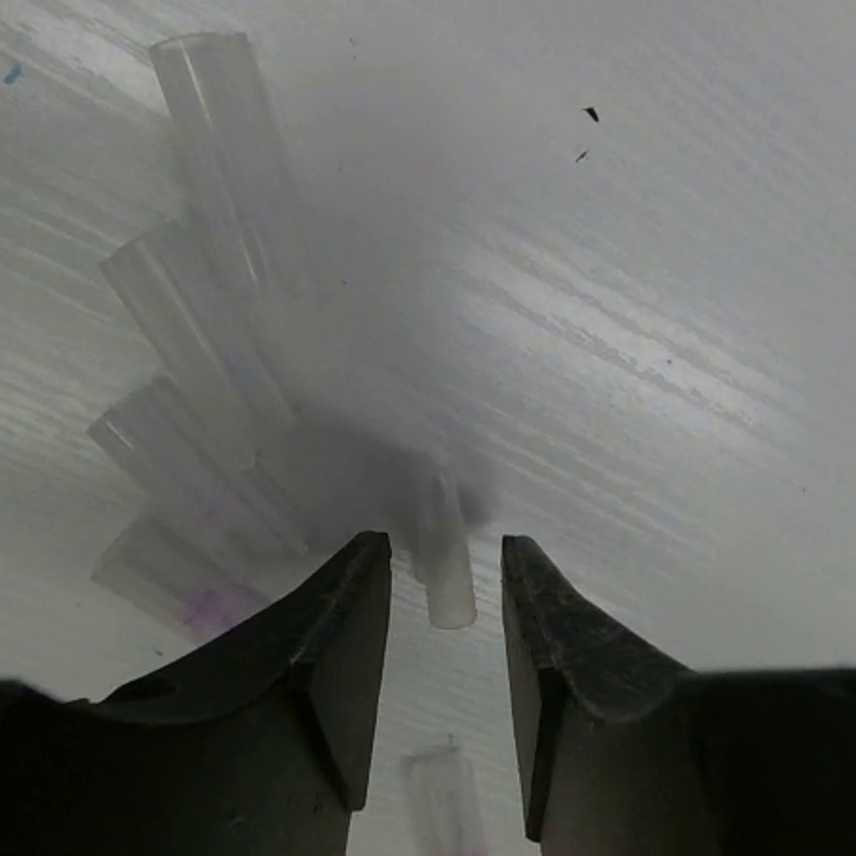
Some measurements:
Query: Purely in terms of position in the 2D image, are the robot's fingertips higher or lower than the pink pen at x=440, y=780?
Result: higher
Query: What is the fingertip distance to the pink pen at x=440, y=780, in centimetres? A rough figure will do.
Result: 7 cm
